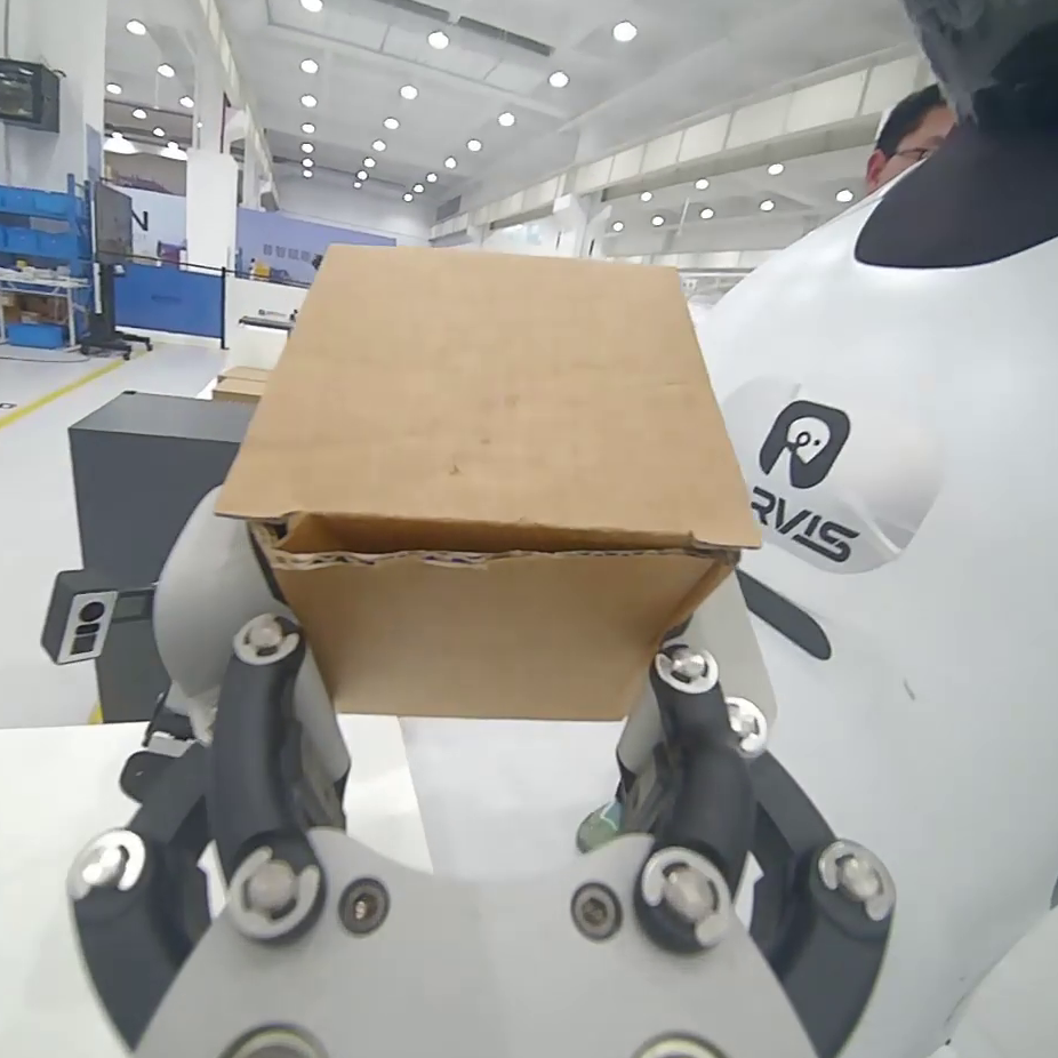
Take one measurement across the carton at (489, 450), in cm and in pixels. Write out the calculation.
Real span ≈ 10.7 cm
Edges: (482, 718), (495, 254)
Apparent span = √((495 - 482)² + (718 - 254)²) = 464 px
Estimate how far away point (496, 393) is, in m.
0.096
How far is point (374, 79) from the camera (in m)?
6.967
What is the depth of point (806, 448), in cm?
20.4
